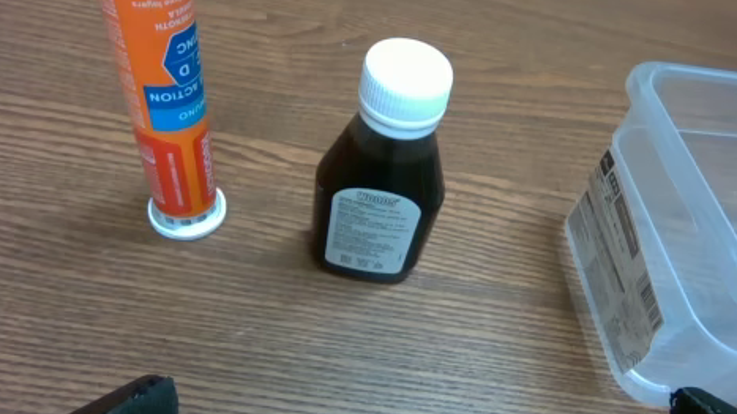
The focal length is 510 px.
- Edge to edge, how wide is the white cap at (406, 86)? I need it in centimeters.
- The white cap at (406, 86): about 2.7cm.
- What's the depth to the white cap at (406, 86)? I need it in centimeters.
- That's 15.9cm.
